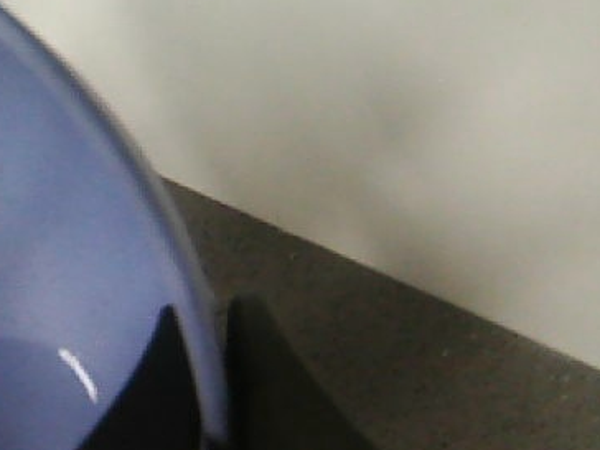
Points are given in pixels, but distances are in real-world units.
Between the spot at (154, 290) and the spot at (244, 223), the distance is 0.282 meters.
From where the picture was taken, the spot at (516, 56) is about 0.274 meters away.
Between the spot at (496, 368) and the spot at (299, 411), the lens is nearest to the spot at (299, 411).
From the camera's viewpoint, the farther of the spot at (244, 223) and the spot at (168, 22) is the spot at (244, 223).
